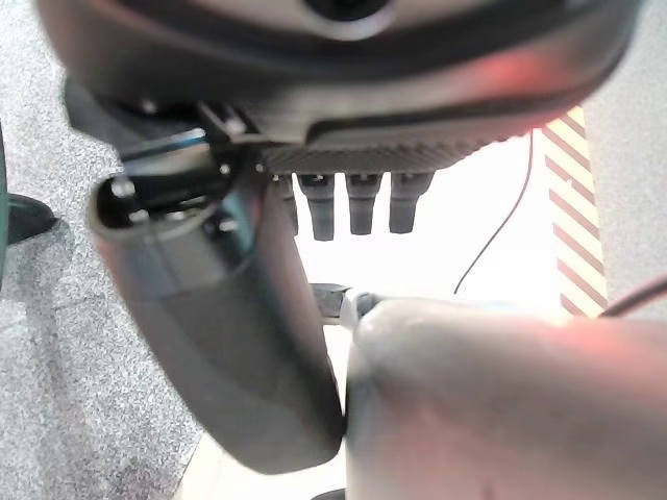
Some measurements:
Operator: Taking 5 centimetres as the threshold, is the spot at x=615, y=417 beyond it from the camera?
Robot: yes
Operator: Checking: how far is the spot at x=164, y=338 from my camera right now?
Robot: 7.9 centimetres
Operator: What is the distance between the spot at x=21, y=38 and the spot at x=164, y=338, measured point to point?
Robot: 93.8 centimetres
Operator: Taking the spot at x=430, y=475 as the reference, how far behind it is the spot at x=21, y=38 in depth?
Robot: 53.7 centimetres
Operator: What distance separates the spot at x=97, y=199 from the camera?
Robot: 6.8 centimetres
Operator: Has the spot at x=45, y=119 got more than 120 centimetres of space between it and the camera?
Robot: no
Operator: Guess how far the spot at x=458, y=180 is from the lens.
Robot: 56.7 centimetres
